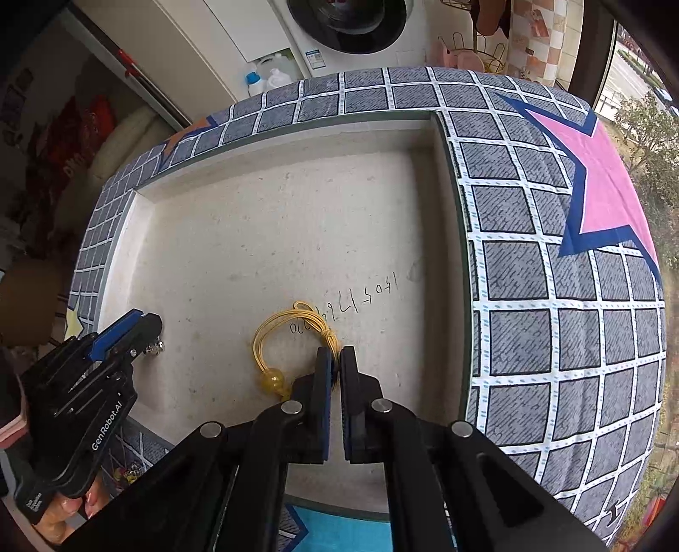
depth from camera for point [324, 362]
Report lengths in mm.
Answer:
109mm
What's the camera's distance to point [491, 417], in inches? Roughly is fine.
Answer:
4in
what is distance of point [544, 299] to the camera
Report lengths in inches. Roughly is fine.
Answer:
4in
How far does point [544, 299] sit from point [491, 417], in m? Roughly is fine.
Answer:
0.07m
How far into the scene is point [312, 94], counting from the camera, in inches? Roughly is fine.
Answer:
8in
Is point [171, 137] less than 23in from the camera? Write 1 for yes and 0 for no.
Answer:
1
